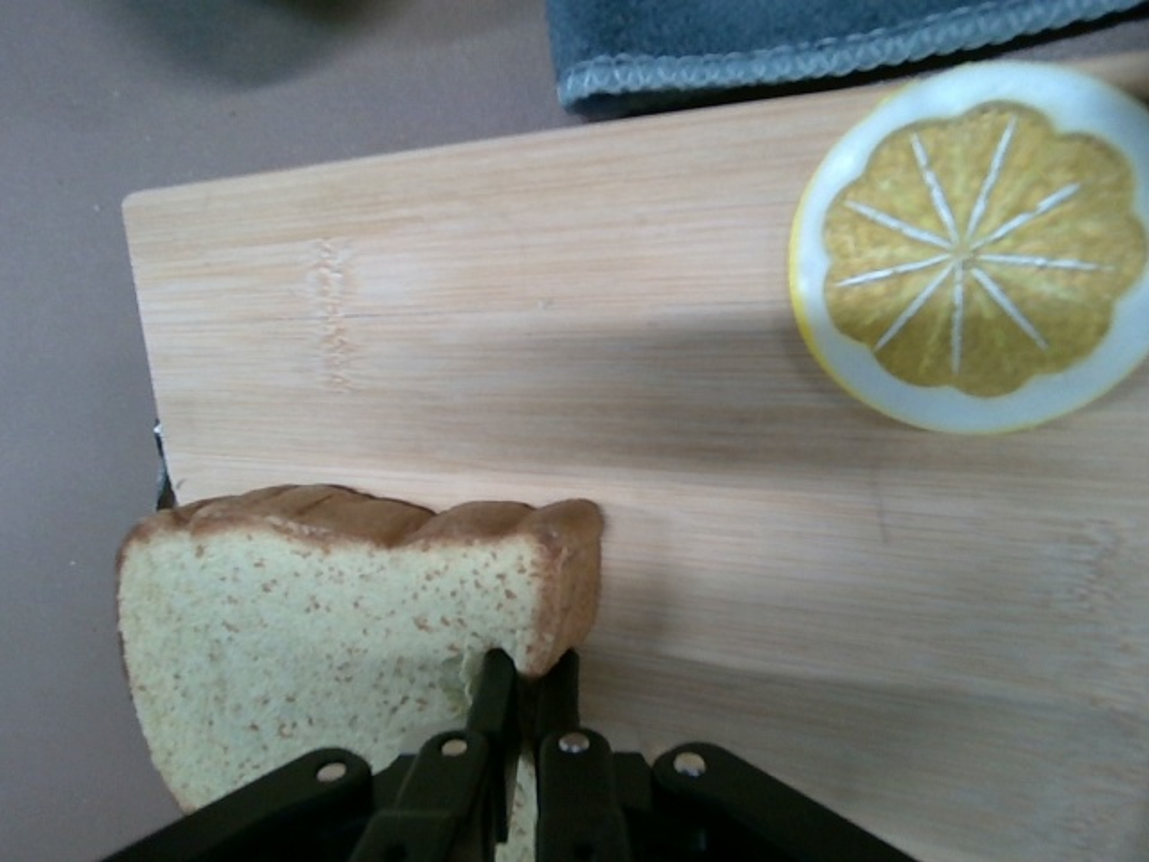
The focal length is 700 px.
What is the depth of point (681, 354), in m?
0.138
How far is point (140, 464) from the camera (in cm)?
22.0
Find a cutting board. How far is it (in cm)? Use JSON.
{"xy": [868, 602], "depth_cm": 13.4}
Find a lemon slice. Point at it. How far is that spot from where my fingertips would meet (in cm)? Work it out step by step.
Where the fingertips would meet: pixel (532, 686), depth ≈ 16.4 cm
Lemon slice: pixel (972, 273), depth ≈ 11.3 cm
Forward = object depth − fingertip depth = 11.3 − 16.4 = -5.1 cm
Right of the fingertips ≈ 7.6 cm
Down from the fingertips ≈ -8.6 cm
Straight-line distance = √(forward² + right² + down²) = √((-5.1)² + 7.6² + (-8.6)²) = 12.6 cm
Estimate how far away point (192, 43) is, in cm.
18.2
